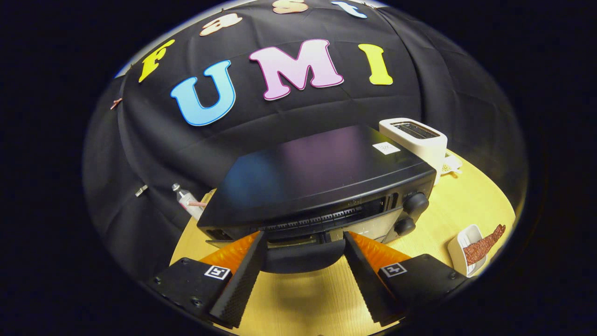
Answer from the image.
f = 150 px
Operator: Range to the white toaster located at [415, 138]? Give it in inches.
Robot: 10.7 inches.
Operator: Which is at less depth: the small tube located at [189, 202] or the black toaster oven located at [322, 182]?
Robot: The black toaster oven.
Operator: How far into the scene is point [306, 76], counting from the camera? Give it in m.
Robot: 0.513 meters.
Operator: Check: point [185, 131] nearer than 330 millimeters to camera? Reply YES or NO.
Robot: NO.
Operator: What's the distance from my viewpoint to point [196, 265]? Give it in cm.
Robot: 6.1 centimeters.
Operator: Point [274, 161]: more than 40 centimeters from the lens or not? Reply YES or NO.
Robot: NO.
